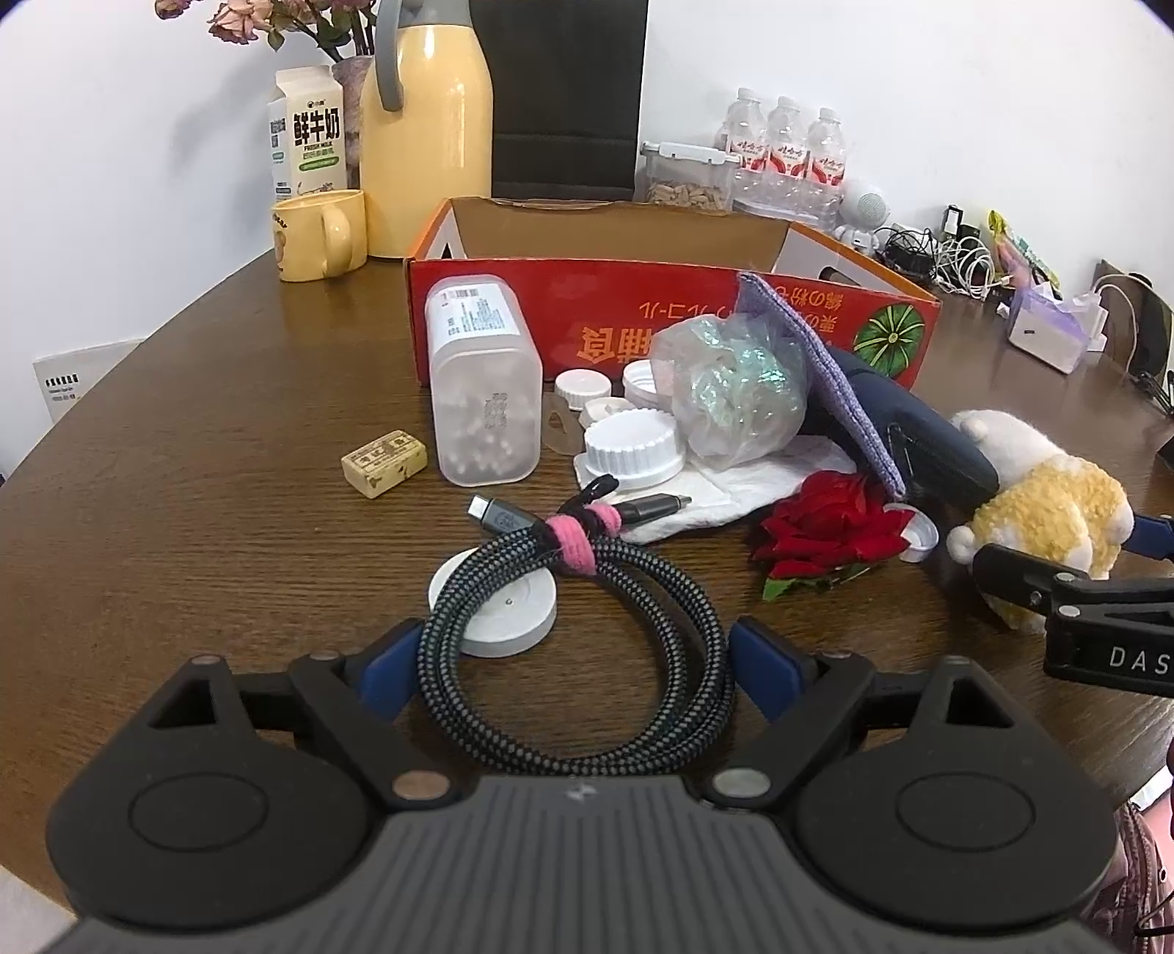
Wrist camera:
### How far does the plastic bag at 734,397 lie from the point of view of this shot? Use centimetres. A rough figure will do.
19 centimetres

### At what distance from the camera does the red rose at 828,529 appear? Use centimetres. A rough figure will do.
17 centimetres

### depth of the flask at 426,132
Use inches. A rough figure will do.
17 inches

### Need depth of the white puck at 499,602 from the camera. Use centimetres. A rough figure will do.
17 centimetres

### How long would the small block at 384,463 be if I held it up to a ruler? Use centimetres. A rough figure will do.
4 centimetres

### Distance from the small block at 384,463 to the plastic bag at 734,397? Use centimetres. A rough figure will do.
14 centimetres

